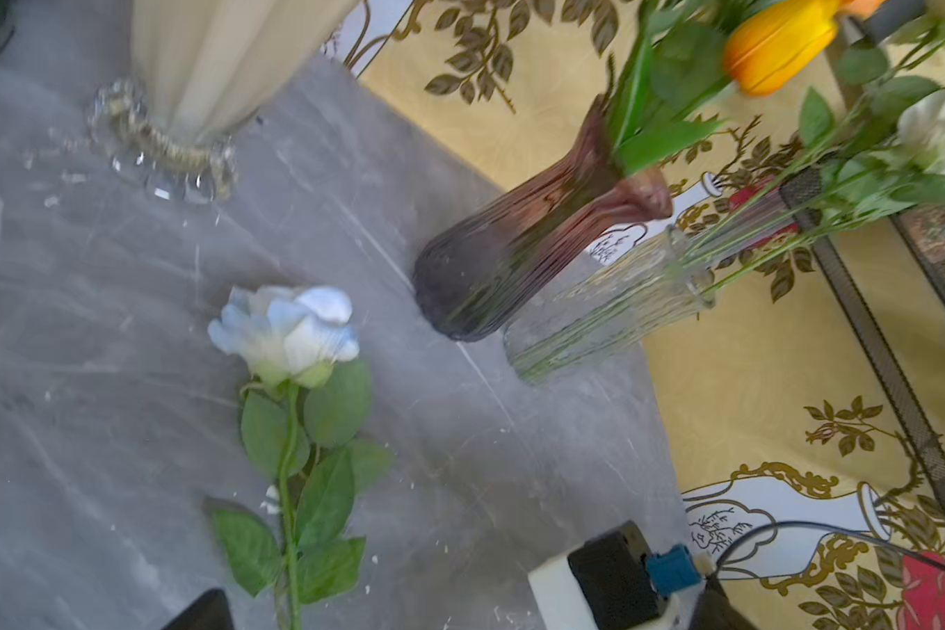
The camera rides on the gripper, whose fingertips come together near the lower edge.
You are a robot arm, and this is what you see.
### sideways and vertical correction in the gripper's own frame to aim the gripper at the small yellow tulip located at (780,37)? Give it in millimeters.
To line the gripper up with the small yellow tulip located at (780,37) in its own frame, it should move 153 mm to the right and 114 mm up.

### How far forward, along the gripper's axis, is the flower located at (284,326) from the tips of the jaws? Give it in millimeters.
Close to 193 mm.

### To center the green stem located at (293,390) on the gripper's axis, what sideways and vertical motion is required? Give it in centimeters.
The sideways and vertical offset from the gripper's axis to the green stem located at (293,390) is 10.3 cm to the left and 6.8 cm down.

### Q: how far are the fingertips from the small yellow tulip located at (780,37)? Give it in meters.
Close to 0.272 m.

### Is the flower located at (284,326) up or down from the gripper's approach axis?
For pointing at the flower located at (284,326), the required vertical shift in the end effector's frame is down.

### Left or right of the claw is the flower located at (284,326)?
I'm going with left.

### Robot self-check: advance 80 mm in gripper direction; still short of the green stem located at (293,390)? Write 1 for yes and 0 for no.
1

